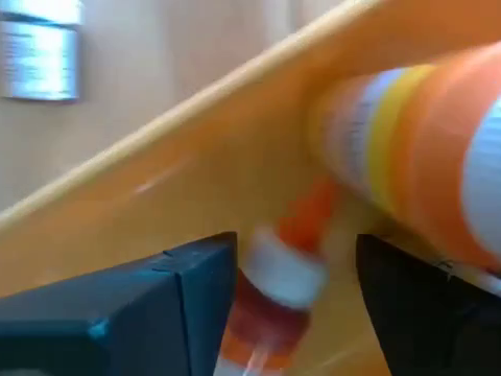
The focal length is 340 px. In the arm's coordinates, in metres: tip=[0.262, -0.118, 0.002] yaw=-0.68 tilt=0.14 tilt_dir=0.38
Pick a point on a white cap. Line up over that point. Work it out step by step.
White cap: at (279, 274)
Going straight down, the gripper lands at: (302, 245)
Offset right in the picture ≈ -0.008 m
Offset up in the picture ≈ -0.008 m
Picture right, in the arm's axes = (cos(yaw), sin(yaw)) = (cos(-0.68), sin(-0.68)) = (0.778, -0.629)
Picture up, in the arm's axes = (-sin(yaw), cos(yaw)) = (0.629, 0.778)
Move = offset right · picture right + offset up · picture up = -0.008 · (0.778, -0.629) + (-0.008) · (0.629, 0.778) = (-0.011, -0.001) m
Target = tip + move = (0.262, -0.118) + (-0.011, -0.001) = (0.251, -0.119) m
Distance to move = √((-0.011)² + (-0.001)²) = 0.011 m
Lined up before the move (within 0.02 m)? 0.011 < 0.02, so yes
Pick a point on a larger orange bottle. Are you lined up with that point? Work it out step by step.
Larger orange bottle: at (451, 146)
Going straight down, the gripper lands at: (302, 245)
Offset right in the picture ≈ 0.015 m
Offset up in the picture ≈ 0.037 m
Picture right, in the arm's axes = (cos(yaw), sin(yaw)) = (cos(-0.68), sin(-0.68)) = (0.778, -0.629)
Picture up, in the arm's axes = (-sin(yaw), cos(yaw)) = (0.629, 0.778)
Move = offset right · picture right + offset up · picture up = 0.015 · (0.778, -0.629) + 0.037 · (0.629, 0.778) = (0.035, 0.019) m
Target = tip + move = (0.262, -0.118) + (0.035, 0.019) = (0.297, -0.099) m
Distance to move = √(0.035² + 0.019²) = 0.040 m
Lined up (within 0.02 m)? 0.040 ≥ 0.02, so no
